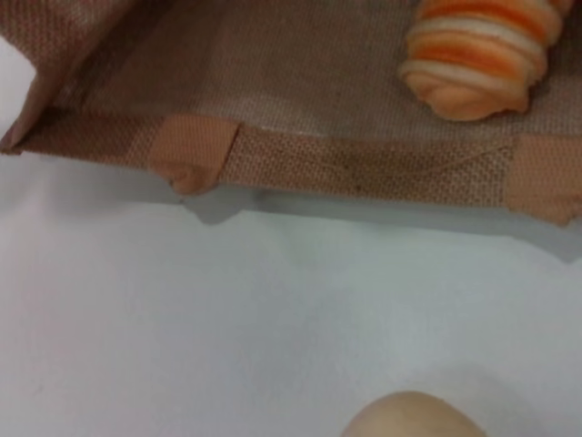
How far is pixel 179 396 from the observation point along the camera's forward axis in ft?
0.819

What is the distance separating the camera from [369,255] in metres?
0.255

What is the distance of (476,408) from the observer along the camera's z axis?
0.219m

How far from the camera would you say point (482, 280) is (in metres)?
0.238

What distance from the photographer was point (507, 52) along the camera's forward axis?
233mm

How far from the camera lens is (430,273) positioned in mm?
245

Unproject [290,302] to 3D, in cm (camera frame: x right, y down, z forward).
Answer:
(-0.3, 3.8, 25.5)

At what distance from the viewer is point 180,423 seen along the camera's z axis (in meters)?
0.245

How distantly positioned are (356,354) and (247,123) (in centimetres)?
12.9

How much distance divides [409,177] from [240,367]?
0.380 feet

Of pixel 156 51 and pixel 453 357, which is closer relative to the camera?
pixel 453 357

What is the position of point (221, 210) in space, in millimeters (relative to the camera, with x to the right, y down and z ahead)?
(-39, -5, 285)

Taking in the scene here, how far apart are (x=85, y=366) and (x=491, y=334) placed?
0.616ft

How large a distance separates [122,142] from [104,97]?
0.042 m

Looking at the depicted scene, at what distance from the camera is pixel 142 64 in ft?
1.059

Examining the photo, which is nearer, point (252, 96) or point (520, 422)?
point (520, 422)
